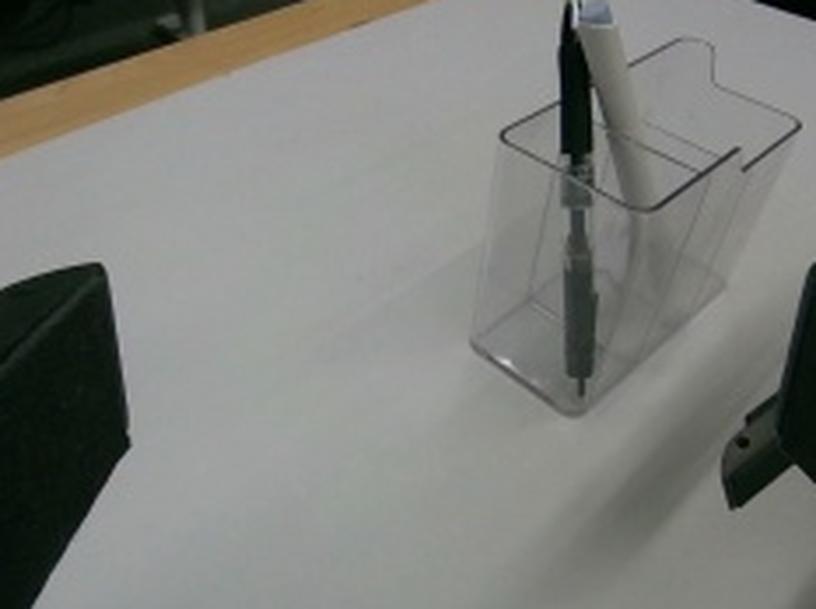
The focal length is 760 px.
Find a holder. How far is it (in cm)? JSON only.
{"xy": [670, 225], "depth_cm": 25.3}
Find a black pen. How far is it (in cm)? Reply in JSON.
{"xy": [576, 124], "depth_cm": 27.5}
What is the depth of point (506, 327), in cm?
30.6
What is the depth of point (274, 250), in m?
0.377
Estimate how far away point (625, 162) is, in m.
0.278
